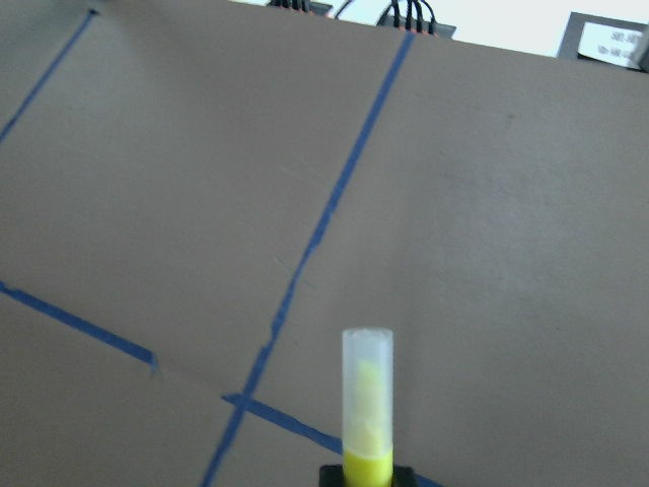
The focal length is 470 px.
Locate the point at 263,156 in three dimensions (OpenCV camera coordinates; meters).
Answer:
(-0.062, -0.084, 0.462)

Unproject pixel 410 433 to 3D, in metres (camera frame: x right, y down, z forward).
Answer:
(0.062, 0.140, 0.342)

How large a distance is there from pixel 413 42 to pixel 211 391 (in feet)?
1.29

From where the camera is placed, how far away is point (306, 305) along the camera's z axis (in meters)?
0.39

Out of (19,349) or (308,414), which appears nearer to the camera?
(308,414)

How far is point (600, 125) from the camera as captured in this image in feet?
1.37

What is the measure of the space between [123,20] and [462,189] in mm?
463

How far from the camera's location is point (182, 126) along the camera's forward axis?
19.44 inches

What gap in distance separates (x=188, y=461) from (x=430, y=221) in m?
0.27

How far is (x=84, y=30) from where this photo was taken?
0.58 metres

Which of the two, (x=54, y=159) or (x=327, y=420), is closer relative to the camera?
(x=327, y=420)

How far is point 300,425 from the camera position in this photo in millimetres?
356

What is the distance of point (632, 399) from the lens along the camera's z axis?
1.078ft

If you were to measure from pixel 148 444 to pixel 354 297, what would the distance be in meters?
0.20

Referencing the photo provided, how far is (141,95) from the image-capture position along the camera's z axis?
20.49 inches

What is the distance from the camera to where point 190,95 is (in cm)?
50.9

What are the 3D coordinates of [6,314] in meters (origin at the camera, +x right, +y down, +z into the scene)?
(-0.297, 0.067, 0.434)

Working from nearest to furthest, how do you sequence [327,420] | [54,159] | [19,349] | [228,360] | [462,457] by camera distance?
[462,457] < [327,420] < [228,360] < [19,349] < [54,159]

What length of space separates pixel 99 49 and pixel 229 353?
41.5cm

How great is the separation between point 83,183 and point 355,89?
0.29 metres

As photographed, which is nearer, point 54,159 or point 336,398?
point 336,398

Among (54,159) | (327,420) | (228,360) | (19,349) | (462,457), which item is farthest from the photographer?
(54,159)

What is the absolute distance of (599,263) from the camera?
0.37 metres
